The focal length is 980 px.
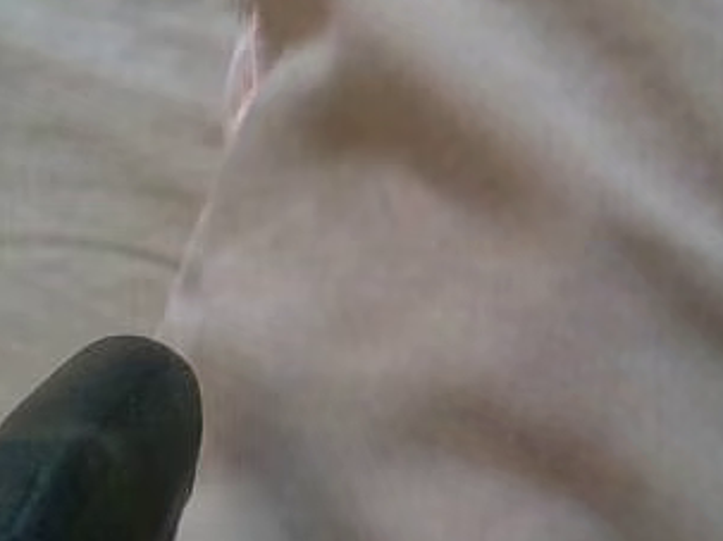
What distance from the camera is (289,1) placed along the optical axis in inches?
5.62

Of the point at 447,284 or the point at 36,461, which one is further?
the point at 447,284

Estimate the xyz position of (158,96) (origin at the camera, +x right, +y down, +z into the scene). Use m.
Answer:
(-0.039, -0.033, 0.192)

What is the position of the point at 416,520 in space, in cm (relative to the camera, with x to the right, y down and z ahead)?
(0.6, 2.7, 10.1)

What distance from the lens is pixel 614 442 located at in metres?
0.10

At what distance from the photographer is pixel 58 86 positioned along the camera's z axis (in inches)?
7.44

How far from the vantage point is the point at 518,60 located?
0.11 metres

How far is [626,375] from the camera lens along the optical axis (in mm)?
98

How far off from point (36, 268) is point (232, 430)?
7.5 cm

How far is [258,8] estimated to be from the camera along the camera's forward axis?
15.4cm

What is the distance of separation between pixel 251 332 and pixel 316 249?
0.044 ft

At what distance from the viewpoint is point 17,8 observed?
0.19 m

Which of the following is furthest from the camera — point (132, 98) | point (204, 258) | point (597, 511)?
point (132, 98)

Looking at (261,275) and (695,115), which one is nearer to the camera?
(695,115)

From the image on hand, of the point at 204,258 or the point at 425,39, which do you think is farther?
the point at 204,258

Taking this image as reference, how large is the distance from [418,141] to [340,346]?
0.03 meters

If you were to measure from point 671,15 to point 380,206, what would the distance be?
40 millimetres

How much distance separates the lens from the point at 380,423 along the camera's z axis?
108 millimetres

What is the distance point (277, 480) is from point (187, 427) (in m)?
0.02

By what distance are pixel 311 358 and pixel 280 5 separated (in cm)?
5.8

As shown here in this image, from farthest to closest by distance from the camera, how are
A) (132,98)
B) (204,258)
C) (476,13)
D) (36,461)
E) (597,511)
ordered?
1. (132,98)
2. (204,258)
3. (476,13)
4. (597,511)
5. (36,461)

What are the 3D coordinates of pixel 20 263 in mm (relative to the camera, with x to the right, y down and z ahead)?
(-61, -1, 177)

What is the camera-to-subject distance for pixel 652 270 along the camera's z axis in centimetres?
10.0
